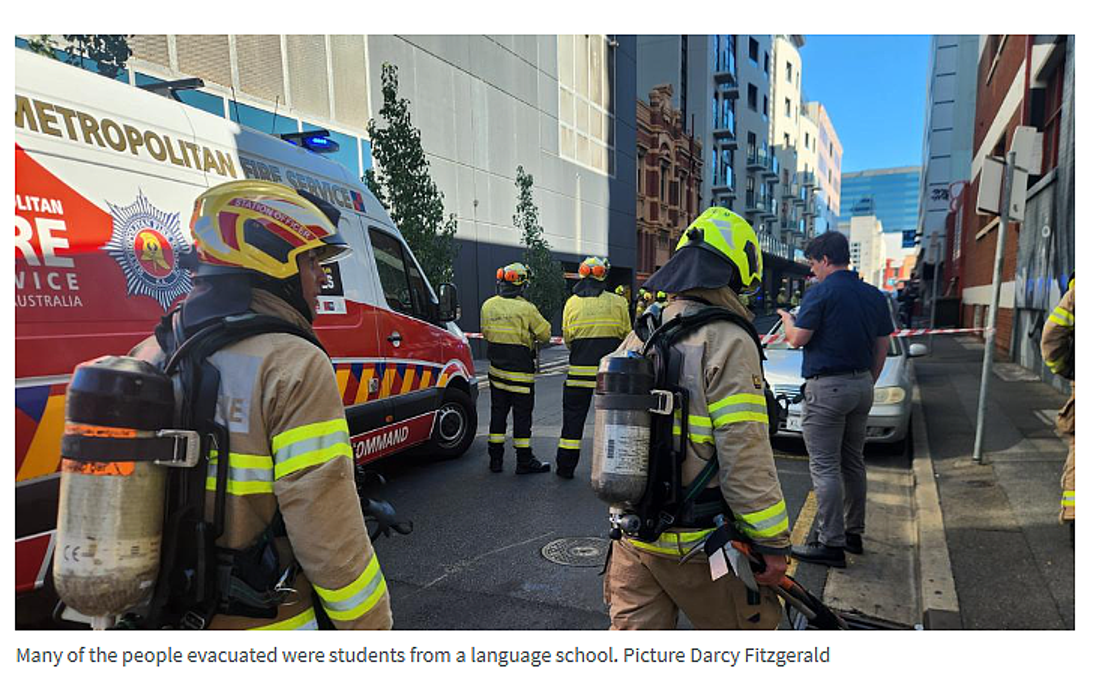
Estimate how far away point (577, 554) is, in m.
3.780
